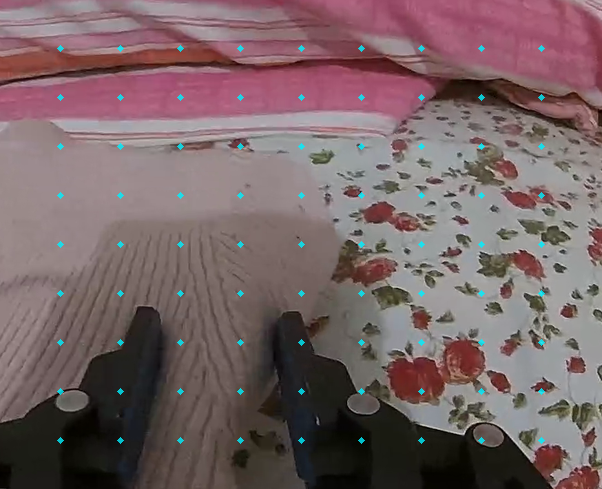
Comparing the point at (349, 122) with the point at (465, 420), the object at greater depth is the point at (349, 122).
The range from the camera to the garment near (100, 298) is 5.3 inches.
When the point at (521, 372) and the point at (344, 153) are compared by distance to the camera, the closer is the point at (521, 372).
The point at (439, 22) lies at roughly 10.7 inches from the camera.
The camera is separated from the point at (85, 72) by 13.3 inches.
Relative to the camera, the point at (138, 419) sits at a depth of 3.2 inches.
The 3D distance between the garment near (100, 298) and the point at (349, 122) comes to 8.6 inches.
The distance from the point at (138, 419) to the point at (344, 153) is 8.9 inches.
